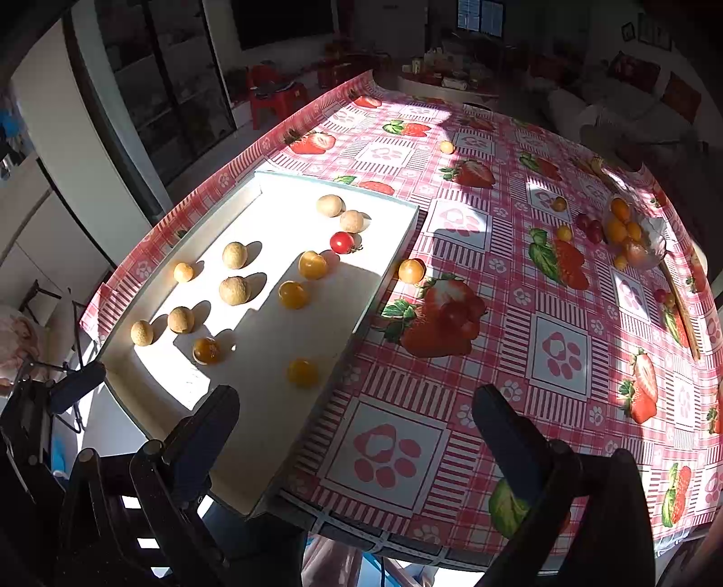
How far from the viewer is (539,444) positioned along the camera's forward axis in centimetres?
6.2

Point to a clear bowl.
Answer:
(642, 244)

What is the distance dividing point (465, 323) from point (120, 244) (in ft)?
4.890

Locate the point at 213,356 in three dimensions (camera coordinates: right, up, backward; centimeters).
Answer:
(-10.8, -3.7, -19.3)

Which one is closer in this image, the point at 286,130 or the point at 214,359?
the point at 214,359

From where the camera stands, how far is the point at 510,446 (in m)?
0.070

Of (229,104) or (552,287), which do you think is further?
(229,104)

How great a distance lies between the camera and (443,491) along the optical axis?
15.1cm

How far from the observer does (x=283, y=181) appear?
11.48 inches

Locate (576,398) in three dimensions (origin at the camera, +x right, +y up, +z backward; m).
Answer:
(0.187, -0.076, -0.170)

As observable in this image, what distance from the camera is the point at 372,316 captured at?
21.4 centimetres

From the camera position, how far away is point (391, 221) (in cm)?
27.1

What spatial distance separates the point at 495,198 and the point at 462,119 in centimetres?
29.5

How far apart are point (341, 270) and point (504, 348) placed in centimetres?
15.6

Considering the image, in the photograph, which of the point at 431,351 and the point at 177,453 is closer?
the point at 177,453

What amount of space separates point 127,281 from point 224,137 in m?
2.029

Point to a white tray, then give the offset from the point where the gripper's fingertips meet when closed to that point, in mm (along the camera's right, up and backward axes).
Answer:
(389, 276), offset (26, 62, -87)

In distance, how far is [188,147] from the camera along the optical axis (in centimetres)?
138.8

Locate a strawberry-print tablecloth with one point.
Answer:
(561, 352)

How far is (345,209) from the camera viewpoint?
28.9cm
